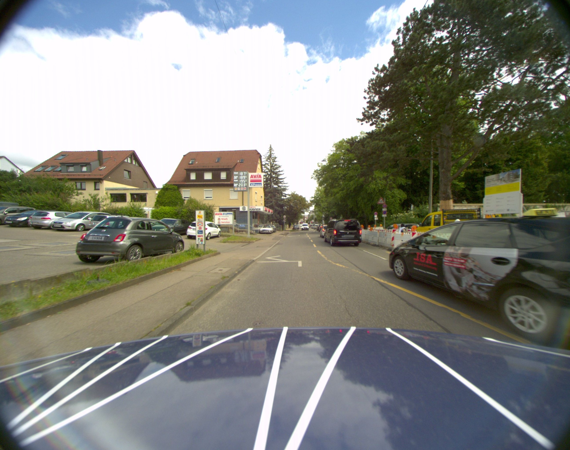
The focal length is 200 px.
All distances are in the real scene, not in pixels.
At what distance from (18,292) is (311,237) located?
22.1 metres

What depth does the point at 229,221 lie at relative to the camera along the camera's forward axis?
2000 centimetres

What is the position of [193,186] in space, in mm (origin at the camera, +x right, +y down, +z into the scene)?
(-13417, -5914, 29021)

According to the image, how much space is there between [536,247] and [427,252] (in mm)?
1884

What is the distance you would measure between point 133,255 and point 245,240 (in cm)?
1135

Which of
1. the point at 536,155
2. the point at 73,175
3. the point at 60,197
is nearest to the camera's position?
the point at 60,197

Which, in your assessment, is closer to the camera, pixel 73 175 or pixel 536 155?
pixel 536 155

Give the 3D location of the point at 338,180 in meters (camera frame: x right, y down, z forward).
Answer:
(8.65, -7.64, 32.96)

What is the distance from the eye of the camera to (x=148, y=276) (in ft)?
17.9

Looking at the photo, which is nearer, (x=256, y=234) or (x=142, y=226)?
(x=142, y=226)

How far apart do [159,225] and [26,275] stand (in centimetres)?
328

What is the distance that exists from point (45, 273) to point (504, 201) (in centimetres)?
2104

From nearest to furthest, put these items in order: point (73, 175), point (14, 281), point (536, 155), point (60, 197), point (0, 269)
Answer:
point (14, 281) → point (0, 269) → point (60, 197) → point (536, 155) → point (73, 175)

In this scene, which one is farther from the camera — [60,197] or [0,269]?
[60,197]

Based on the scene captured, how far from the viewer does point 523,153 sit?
25.9 meters

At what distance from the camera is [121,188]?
30.2 m

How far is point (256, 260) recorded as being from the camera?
939cm

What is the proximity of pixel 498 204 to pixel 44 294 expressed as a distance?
20032mm

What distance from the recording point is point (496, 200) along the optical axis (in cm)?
1266

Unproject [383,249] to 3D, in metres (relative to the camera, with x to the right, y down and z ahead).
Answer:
(6.33, 1.42, 13.03)

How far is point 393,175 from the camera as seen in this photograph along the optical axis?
2027 cm

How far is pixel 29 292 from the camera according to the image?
140 inches

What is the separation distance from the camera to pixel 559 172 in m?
27.5
